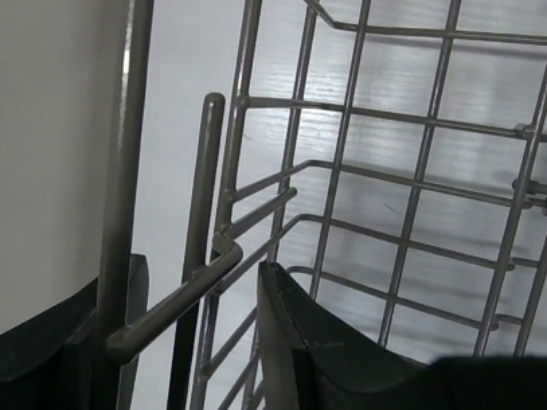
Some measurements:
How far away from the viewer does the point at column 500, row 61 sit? Approximately 10.8 inches.
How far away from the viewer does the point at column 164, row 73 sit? Approximately 12.9 inches.
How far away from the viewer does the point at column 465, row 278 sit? Approximately 11.5 inches.
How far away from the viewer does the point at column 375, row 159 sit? Approximately 11.7 inches.
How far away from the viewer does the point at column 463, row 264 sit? Approximately 11.5 inches.
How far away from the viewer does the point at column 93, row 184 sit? Approximately 13.7 inches.
